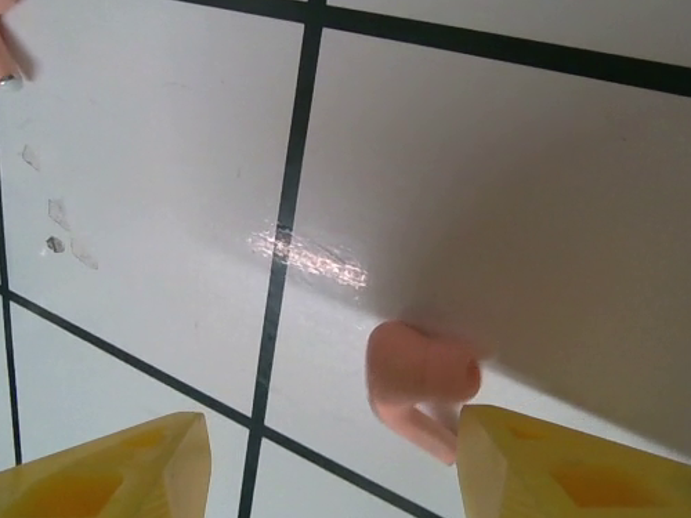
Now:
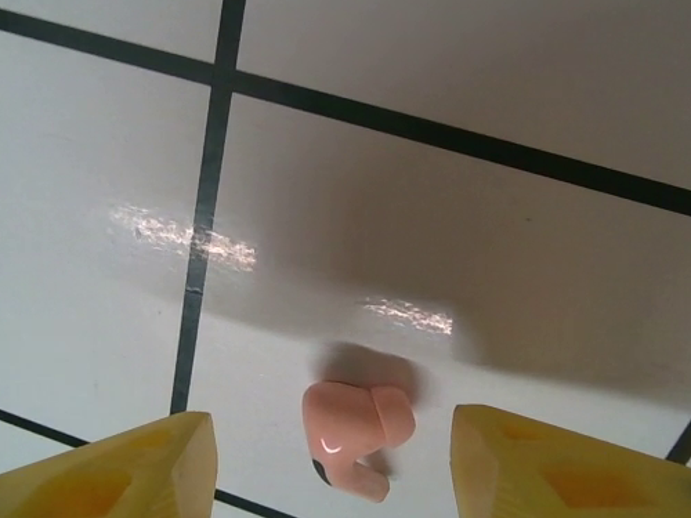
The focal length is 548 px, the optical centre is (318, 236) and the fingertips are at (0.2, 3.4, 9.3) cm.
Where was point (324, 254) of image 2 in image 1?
[402, 196]
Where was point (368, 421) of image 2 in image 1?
[427, 368]
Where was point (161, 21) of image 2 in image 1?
out of view
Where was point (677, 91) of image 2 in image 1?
out of view
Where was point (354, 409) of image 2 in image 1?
[415, 354]
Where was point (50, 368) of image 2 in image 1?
[160, 308]
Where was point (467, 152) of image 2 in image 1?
[552, 68]
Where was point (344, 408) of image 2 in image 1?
[405, 352]
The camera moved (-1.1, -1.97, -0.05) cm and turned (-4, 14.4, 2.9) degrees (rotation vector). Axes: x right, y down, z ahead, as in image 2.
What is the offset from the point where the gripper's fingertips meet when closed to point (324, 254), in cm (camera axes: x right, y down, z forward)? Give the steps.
In image 1: (402, 196)
Lens distortion: small
Without the rotation = (402, 196) rotated by (4, -14.4, -2.9) degrees = (260, 157)
Disparity in y = 157 − 254 = -97 px
Pixels from centre = 157 − 236 = -79 px
Depth = (focal length × move down − pixels from centre × move ahead) ÷ disparity = (548 × (-1.97) − (-79) × (-0.05)) ÷ (-97) = (-1079.56 − 3.95) ÷ (-97) = -1083.51 ÷ (-97) = 11.2 cm
Right of the camera = (x − centre x) × depth ÷ focal length = (324 − 318) × 11.2 ÷ 548 = 0.1 cm
Down from the camera = (y − centre y) × depth ÷ focal length = (254 − 236) × 11.2 ÷ 548 = 0.4 cm
From the fingertips = (right, down, depth) − fingertips = (0.1, 0.4, 11.2) − (0.2, 3.4, 9.3) = (-0.1, -3.0, 1.9) cm
Between the fingers? no
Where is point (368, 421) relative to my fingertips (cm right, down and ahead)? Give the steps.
In image 1: (427, 368)
Lens distortion: small
Without the rotation = (427, 368) rotated by (4, -14.4, -2.9) degrees = (293, 324)
Disparity in y = 324 − 421 = -97 px
Pixels from centre = 324 − 236 = 88 px
Depth = (focal length × move down − pixels from centre × move ahead) ÷ disparity = (548 × (-1.97) − 88 × (-0.05)) ÷ (-97) = (-1079.56 − (-4.4)) ÷ (-97) = -1075.16 ÷ (-97) = 11.1 cm
Right of the camera = (x − centre x) × depth ÷ focal length = (368 − 318) × 11.1 ÷ 548 = 1.0 cm
Down from the camera = (y − centre y) × depth ÷ focal length = (421 − 236) × 11.1 ÷ 548 = 3.7 cm
From the fingertips = (right, down, depth) − fingertips = (1.0, 3.7, 11.1) − (0.2, 3.4, 9.3) = (0.8, 0.3, 1.8) cm
Between the fingers? maybe
